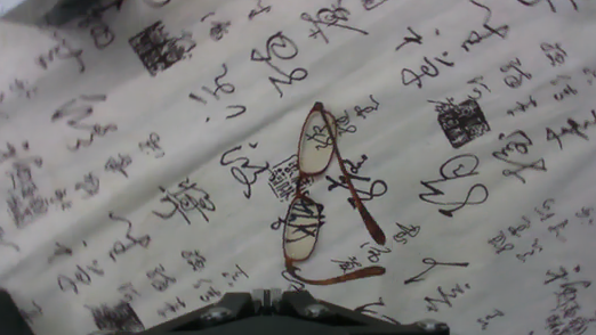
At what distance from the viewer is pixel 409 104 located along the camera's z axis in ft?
1.258

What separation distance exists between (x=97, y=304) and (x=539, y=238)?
34.7 cm

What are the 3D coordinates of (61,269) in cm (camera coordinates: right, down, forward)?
(-18.4, 7.9, 39.7)

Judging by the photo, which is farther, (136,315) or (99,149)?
(136,315)

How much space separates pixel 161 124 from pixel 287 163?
9.8 cm

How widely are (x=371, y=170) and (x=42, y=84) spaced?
251 millimetres

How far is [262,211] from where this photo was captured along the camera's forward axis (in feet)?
1.298

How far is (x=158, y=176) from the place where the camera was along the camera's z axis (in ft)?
1.267

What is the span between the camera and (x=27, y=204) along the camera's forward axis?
0.386 metres

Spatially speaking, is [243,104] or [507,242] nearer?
[243,104]

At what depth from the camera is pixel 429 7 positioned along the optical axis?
37.1cm

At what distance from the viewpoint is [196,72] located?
37.3 centimetres

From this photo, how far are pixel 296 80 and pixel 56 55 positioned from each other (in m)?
0.174

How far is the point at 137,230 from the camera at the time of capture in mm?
394

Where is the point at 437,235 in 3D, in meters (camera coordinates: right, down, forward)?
(0.107, 0.052, 0.404)

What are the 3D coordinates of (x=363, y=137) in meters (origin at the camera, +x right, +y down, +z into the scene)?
(0.049, -0.023, 0.387)

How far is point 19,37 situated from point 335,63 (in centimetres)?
22.7

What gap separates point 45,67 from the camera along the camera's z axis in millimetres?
367

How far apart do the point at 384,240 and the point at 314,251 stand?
0.054 meters

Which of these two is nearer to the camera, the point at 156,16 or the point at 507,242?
the point at 156,16

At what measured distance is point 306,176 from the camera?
15.42 inches
